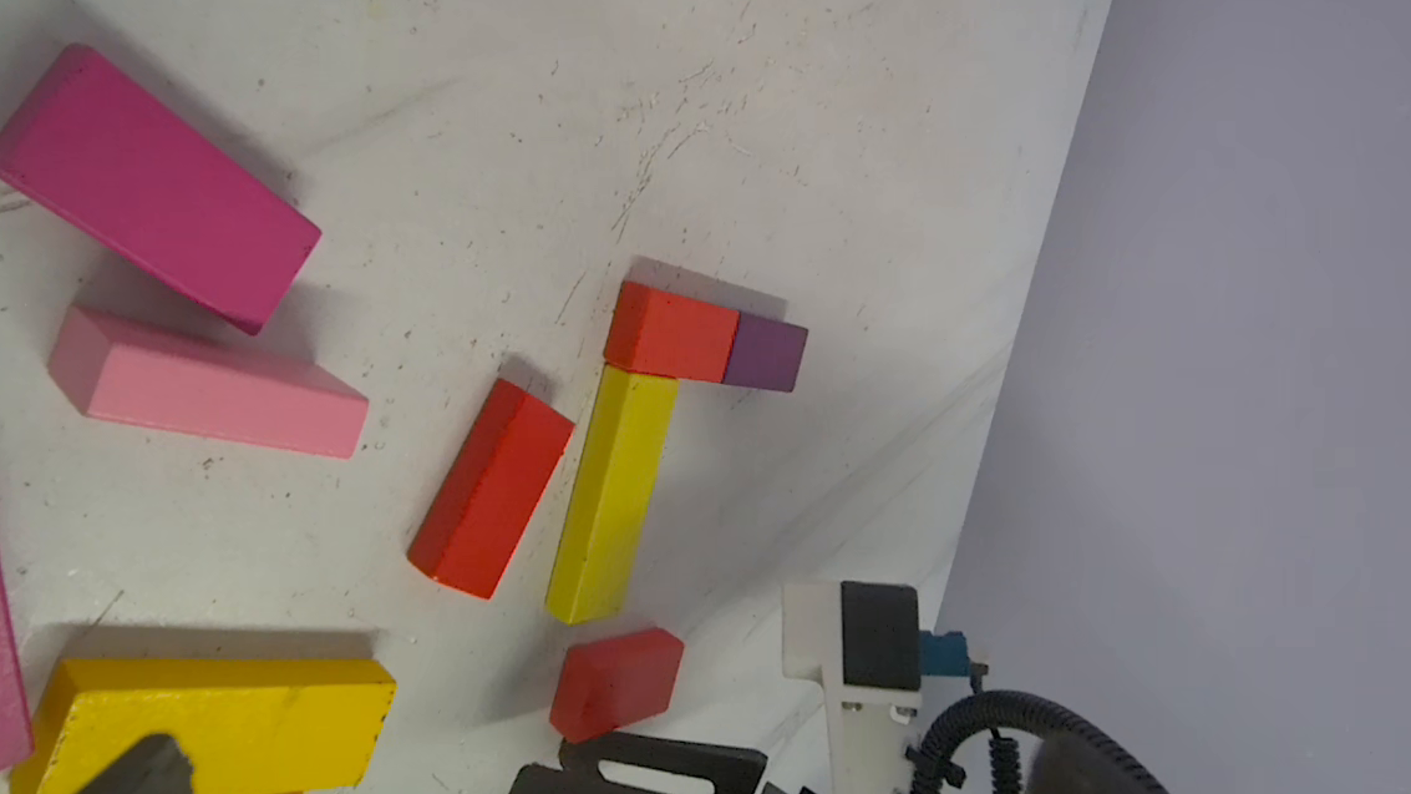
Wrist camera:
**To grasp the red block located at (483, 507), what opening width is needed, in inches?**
1.2 in

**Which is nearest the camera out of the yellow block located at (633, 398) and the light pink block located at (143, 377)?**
the light pink block

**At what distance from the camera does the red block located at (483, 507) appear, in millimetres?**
261 mm

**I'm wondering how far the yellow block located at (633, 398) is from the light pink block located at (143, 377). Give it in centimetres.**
17.1 cm

